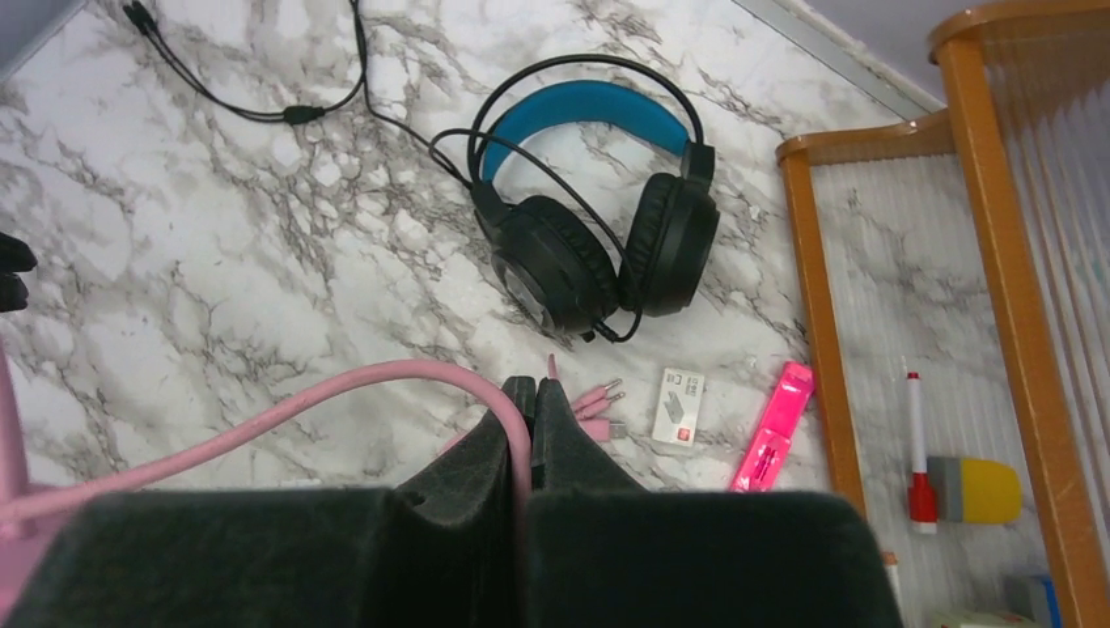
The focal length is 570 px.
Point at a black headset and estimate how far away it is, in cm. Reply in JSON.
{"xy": [553, 267], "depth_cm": 36.2}
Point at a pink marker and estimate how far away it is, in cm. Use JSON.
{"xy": [765, 457], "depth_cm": 41.8}
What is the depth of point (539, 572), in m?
0.032
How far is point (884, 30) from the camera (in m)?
0.466
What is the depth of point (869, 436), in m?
0.425
